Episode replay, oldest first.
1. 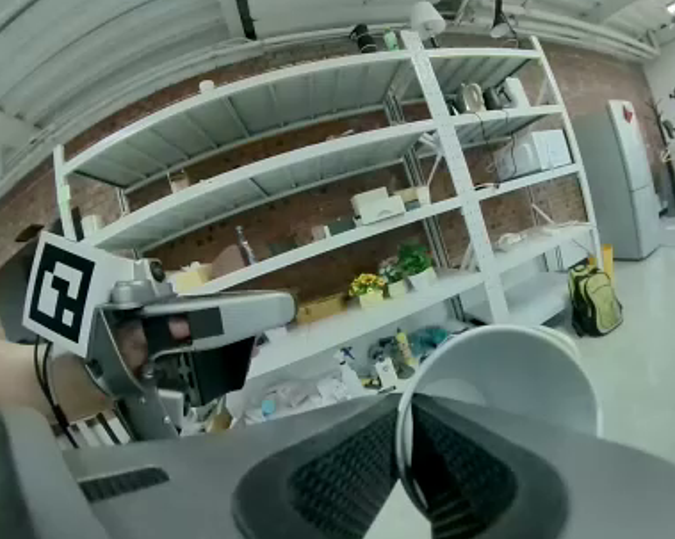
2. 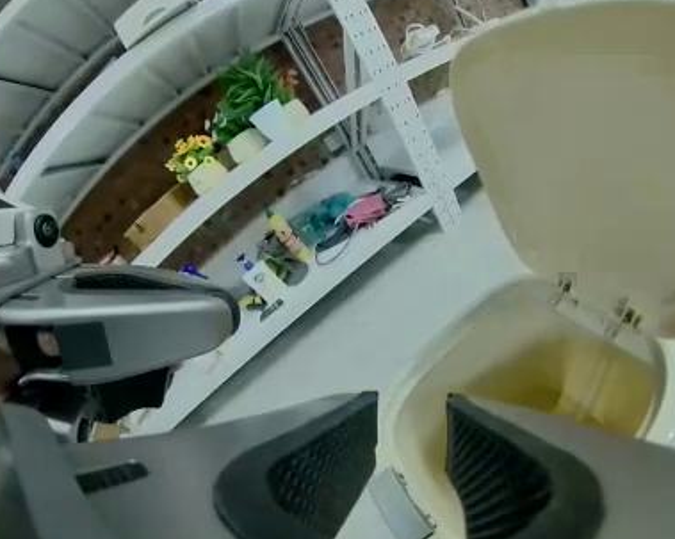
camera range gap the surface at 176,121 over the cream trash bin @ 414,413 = 0.86 m.
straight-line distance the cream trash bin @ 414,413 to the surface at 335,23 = 1.61 m.
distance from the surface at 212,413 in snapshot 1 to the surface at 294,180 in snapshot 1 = 1.40 m.
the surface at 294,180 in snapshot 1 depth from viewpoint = 1.60 m.
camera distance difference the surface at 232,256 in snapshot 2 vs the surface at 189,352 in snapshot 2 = 1.28 m.
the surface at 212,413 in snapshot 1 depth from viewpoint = 1.41 m.
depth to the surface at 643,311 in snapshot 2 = 0.12 m.
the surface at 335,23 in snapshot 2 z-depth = 1.08 m.
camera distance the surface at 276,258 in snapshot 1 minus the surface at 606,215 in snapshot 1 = -0.44 m.
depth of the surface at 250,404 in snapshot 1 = 1.65 m.
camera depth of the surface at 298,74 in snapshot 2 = 1.13 m.
